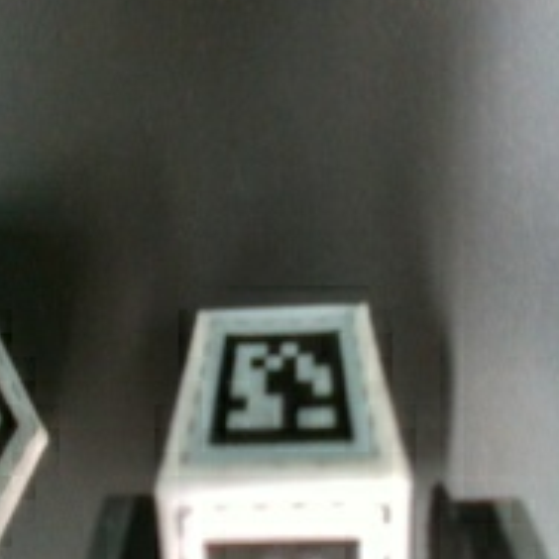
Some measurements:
[request] Estimate how far from the lens the surface at [46, 501] is. I need it in m. Roughly is fine.
[reply] 0.09
[request] Please estimate how far the surface at [325, 391] lies from the surface at [521, 46]. I need it in m. Roughly is fine.
[reply] 0.05
[request] how far away is the surface at [521, 46] from the camera in this shot
I need it in m. Roughly is fine.
[reply] 0.08
[request] Quick one: depth of the surface at [334, 114], in m? Roughly is fine.
[reply] 0.08
